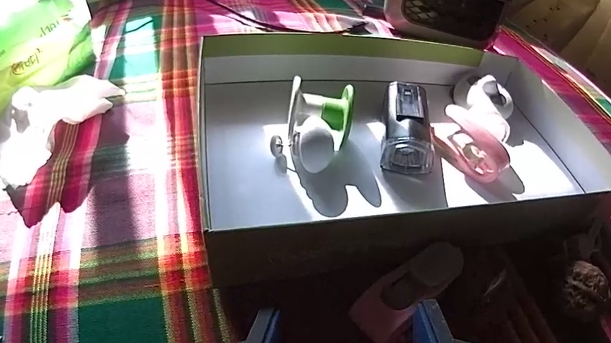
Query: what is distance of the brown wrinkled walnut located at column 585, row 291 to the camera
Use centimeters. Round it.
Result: 15 cm
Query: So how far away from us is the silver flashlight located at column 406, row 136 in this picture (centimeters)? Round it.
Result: 19 cm
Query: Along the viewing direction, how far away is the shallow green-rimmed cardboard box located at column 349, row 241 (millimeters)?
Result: 135 mm
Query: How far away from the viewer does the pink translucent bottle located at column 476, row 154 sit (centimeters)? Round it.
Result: 20 cm
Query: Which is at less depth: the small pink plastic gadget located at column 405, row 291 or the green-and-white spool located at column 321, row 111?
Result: The small pink plastic gadget
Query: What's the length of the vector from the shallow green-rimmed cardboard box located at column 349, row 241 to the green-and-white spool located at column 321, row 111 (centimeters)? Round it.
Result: 8 cm
